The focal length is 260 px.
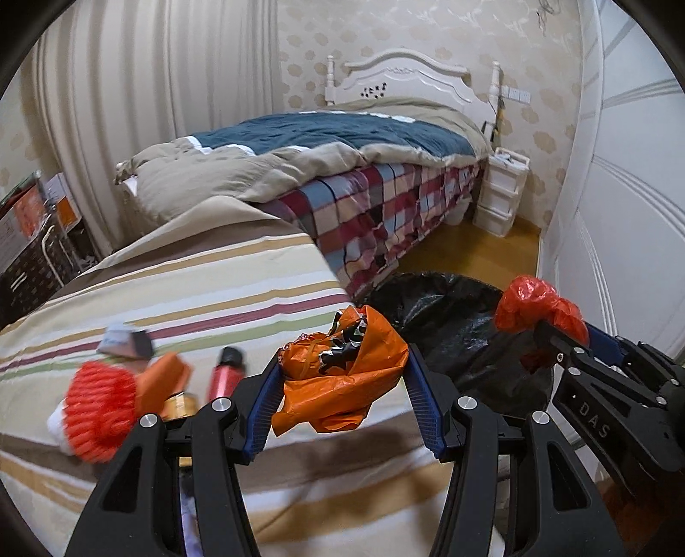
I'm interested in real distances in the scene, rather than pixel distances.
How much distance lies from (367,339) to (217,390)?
11.2cm

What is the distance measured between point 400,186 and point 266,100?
6.283 feet

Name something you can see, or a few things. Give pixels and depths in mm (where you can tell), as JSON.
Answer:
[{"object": "crumpled orange plastic bag", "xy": [343, 381], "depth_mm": 91}, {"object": "red-and-white knit hat", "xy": [96, 407]}, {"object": "red bottle", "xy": [225, 375], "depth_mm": 155}, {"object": "striped bed", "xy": [193, 283], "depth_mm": 251}, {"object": "small box", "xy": [124, 343], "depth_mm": 159}, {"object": "orange pack", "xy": [165, 381], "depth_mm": 145}]

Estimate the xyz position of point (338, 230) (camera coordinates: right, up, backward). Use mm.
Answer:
(-12, 130, -588)

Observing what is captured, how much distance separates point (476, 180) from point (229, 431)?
6.216 ft

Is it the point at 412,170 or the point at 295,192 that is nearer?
the point at 295,192

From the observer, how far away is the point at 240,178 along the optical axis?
1.282ft

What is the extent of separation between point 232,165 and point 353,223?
1.041 feet

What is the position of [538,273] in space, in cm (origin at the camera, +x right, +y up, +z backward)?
(117.2, 8.9, -126.4)

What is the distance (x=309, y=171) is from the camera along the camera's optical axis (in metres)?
0.47

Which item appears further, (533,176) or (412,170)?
(533,176)

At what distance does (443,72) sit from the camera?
135.7cm

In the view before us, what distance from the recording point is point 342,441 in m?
0.14

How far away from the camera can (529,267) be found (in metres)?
1.33

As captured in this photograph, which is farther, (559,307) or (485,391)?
(485,391)

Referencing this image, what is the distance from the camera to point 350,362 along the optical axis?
0.314ft

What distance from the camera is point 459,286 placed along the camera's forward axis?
37.1 cm

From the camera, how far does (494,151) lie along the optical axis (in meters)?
1.48
